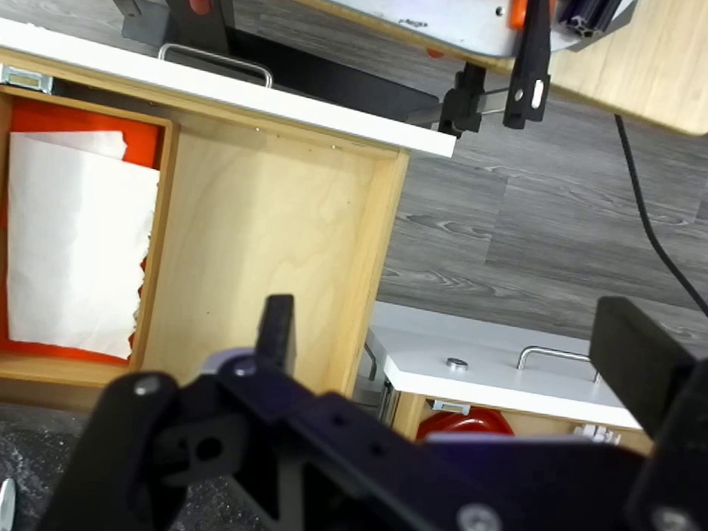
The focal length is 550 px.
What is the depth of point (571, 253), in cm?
145.4
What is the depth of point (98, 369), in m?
0.546
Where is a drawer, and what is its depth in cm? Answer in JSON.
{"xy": [280, 186], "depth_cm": 57.7}
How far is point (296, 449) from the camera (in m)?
0.091
